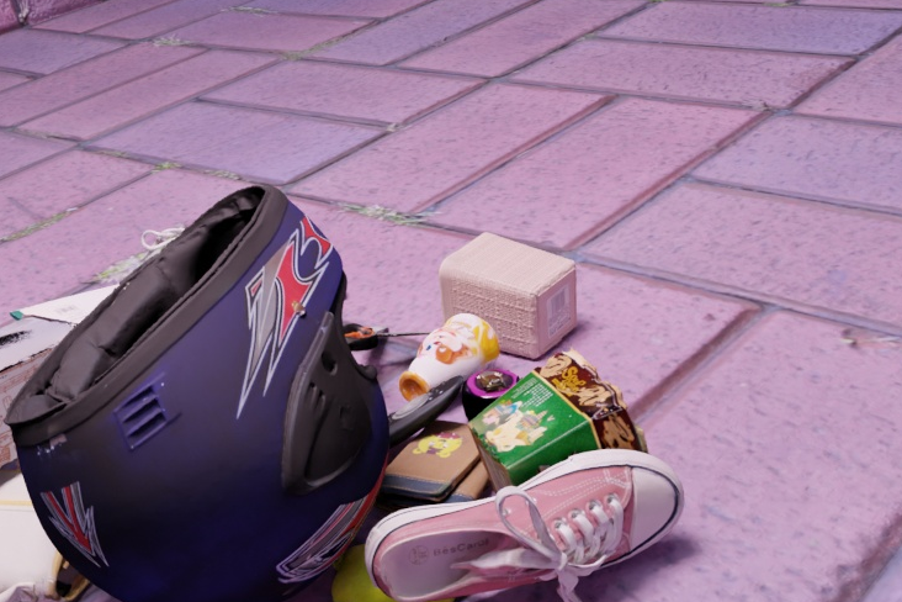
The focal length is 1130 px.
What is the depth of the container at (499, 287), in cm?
112.6
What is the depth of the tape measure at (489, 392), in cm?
101.9
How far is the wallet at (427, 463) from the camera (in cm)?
94.6
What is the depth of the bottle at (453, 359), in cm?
105.7
